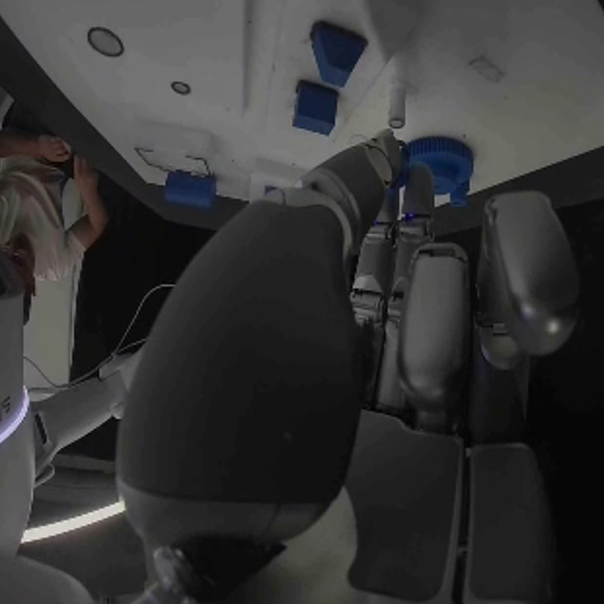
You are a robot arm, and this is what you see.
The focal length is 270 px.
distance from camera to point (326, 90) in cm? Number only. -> 12.2
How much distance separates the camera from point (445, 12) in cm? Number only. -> 7.2
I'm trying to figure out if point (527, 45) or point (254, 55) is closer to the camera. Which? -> point (527, 45)
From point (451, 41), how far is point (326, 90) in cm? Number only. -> 6.8
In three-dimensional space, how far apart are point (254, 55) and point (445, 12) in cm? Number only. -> 9.8
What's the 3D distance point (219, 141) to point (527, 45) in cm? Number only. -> 23.8
